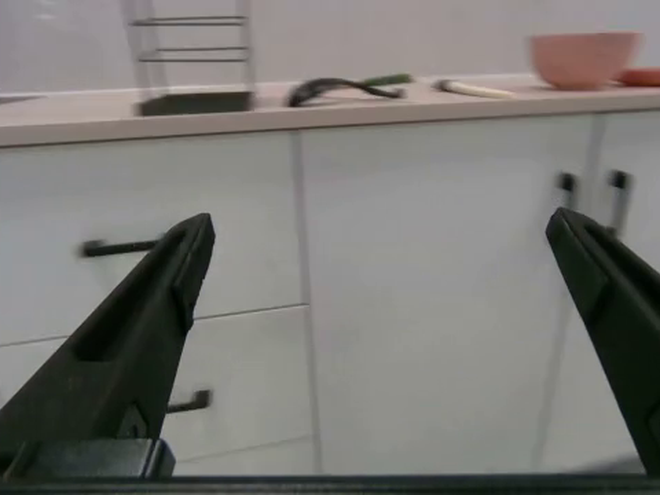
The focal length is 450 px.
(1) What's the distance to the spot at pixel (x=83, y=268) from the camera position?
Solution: 20.6 in
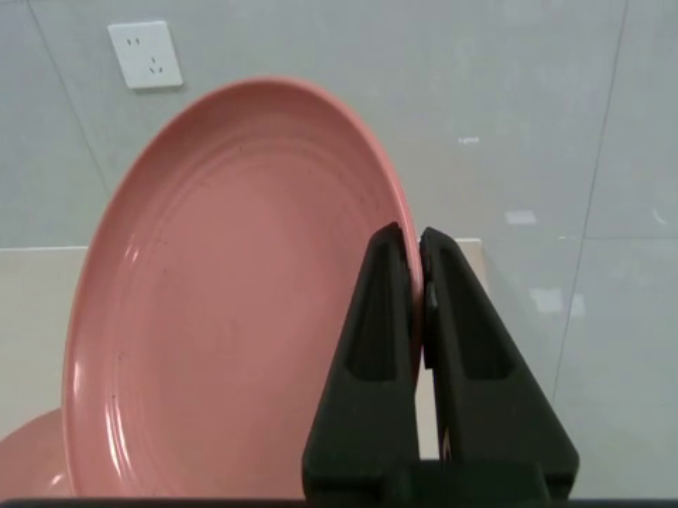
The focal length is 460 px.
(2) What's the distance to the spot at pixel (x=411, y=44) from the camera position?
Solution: 22.6 in
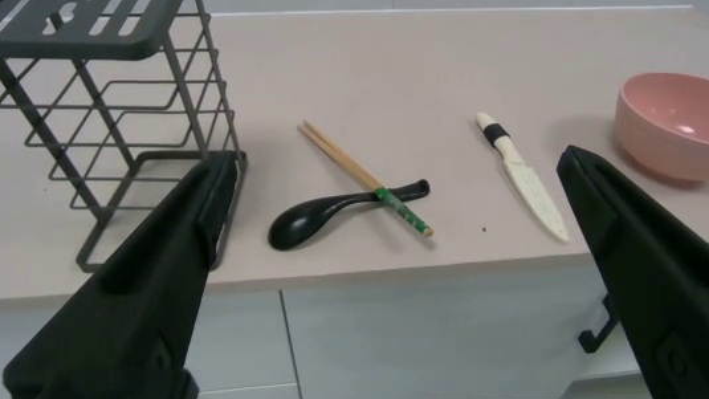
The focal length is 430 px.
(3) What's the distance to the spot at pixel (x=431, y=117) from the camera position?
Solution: 21.5 in
